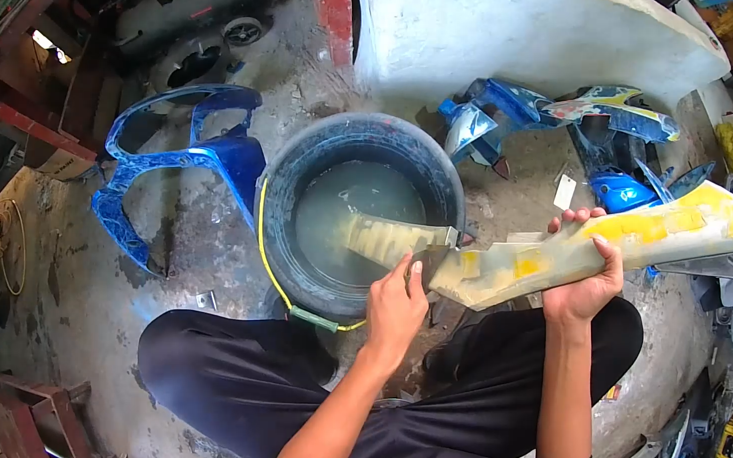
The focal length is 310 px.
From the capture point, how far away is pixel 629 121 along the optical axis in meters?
0.582

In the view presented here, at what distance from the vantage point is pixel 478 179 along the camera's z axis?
28.61 inches

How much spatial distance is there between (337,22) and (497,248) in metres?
0.550

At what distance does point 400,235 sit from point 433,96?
0.390 m

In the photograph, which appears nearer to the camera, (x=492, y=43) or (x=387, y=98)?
(x=492, y=43)

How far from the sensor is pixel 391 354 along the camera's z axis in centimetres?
35.4

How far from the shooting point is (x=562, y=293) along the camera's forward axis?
0.272 meters

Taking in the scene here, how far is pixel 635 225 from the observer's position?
8.81 inches

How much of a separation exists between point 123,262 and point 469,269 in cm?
94.8

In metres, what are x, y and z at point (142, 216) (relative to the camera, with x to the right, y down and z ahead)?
(-0.677, -0.056, 0.754)

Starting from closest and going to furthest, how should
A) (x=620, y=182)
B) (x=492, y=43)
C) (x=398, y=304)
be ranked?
(x=398, y=304)
(x=492, y=43)
(x=620, y=182)

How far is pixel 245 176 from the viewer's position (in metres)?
0.540

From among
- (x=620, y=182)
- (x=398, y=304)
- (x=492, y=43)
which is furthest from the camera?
(x=620, y=182)

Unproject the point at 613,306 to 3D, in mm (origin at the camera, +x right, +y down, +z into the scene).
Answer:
(317, 90, 293)

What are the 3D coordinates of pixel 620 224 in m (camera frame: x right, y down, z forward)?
(0.255, -0.012, 0.235)

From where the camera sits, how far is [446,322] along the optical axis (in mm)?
693

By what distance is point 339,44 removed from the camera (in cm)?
62.4

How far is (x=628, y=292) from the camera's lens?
0.683 m

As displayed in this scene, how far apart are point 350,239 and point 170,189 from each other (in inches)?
22.51

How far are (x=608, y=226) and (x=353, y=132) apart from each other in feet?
1.390

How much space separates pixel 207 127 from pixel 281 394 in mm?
747

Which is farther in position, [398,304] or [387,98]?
[387,98]
